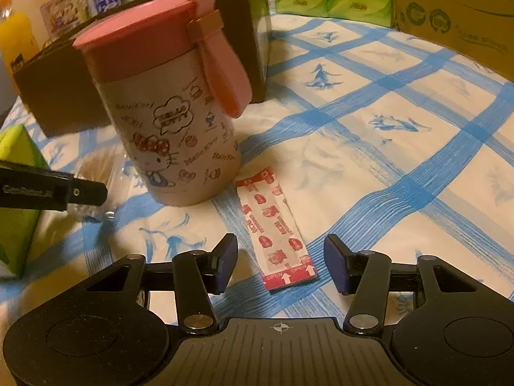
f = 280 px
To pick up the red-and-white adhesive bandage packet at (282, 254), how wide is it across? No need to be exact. 3 cm.
